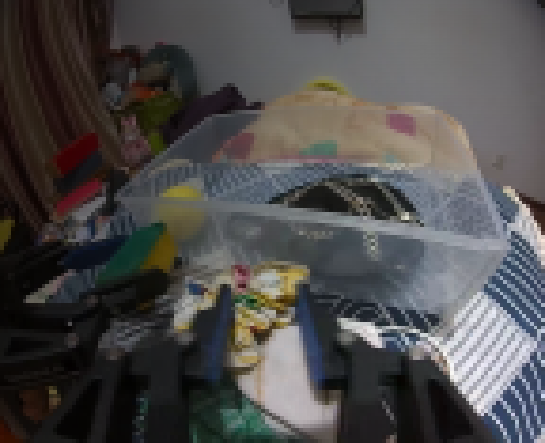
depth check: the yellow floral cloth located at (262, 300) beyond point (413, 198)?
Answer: No
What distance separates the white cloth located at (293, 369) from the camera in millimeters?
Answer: About 86 mm
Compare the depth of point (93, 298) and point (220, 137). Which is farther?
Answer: Point (220, 137)
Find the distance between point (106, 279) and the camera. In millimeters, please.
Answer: About 116 mm
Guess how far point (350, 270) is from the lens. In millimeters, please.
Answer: About 121 mm
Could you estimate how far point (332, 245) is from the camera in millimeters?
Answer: About 111 mm
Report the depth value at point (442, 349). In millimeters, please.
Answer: About 102 mm
